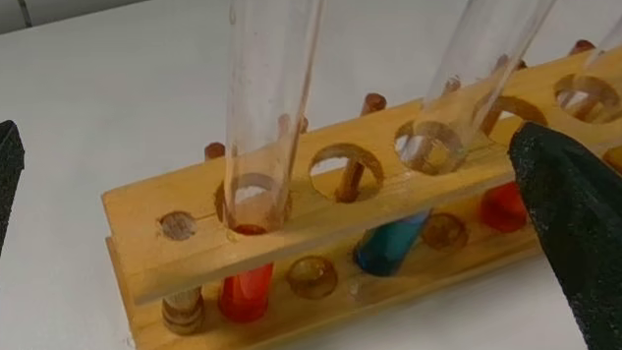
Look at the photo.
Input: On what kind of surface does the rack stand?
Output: On a white surface
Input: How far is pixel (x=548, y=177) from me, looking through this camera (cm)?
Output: about 12.2 centimeters
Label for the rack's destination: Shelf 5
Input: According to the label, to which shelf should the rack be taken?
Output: Shelf 5
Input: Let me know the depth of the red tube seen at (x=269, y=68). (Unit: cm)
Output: about 12.5 centimeters
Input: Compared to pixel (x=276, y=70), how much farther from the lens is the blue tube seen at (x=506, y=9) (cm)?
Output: about 2.8 centimeters
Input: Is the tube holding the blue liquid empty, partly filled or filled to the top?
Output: It is only partly filled, with liquid at the bottom.
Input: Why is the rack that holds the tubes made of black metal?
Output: It is not; it is made of light wood.
